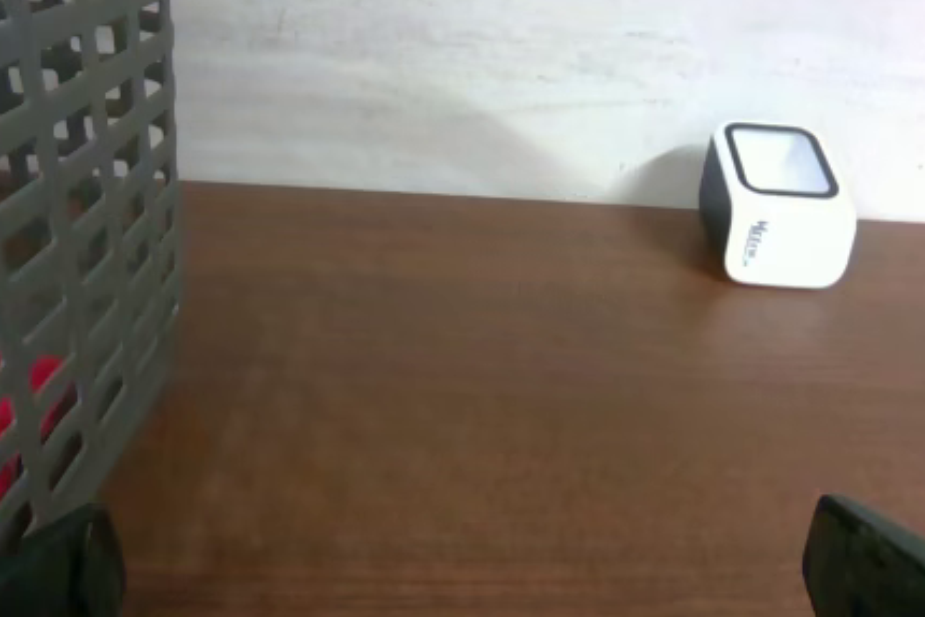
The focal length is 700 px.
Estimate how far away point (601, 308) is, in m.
0.474
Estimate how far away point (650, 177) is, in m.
0.625
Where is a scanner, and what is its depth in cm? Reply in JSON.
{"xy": [779, 205], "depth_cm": 48.8}
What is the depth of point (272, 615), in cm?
26.6
